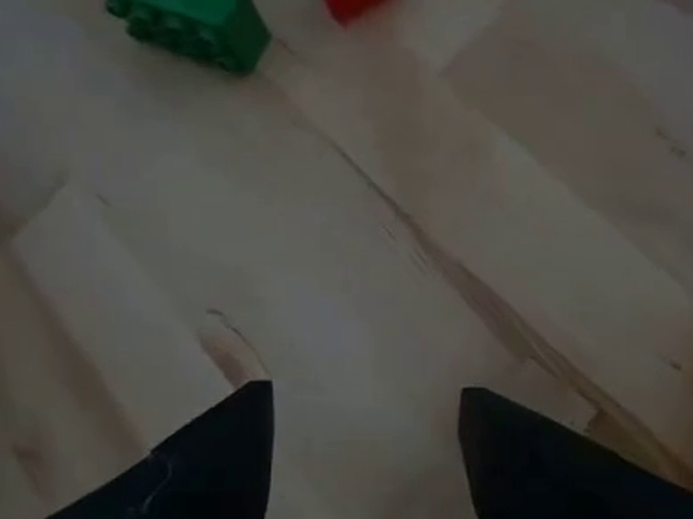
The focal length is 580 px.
move needed by the fingertips to reach the green brick, gripper frame
Reply in plain English.
Relative to the gripper's fingertips, the green brick is positioned 56 millimeters to the left, 80 millimeters up and 144 millimeters forward.
